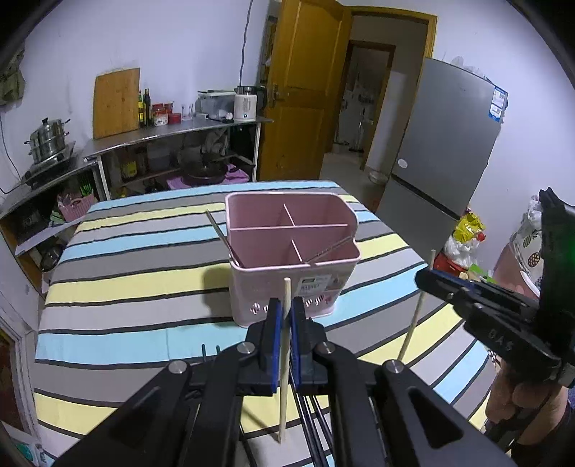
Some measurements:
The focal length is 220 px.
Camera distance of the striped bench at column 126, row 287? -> About 27.2 cm
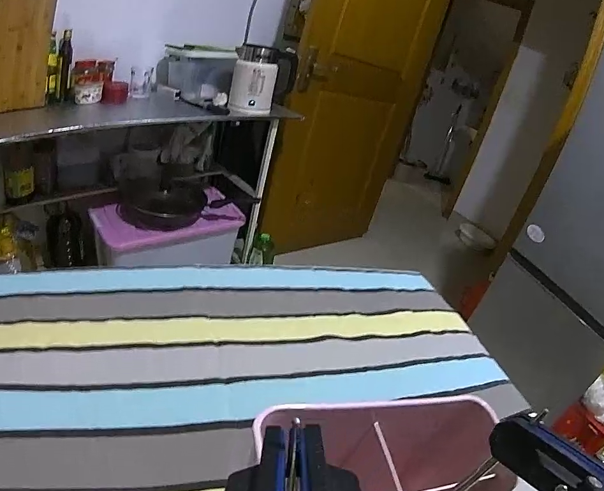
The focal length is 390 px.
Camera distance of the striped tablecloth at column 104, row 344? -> About 34.4 cm
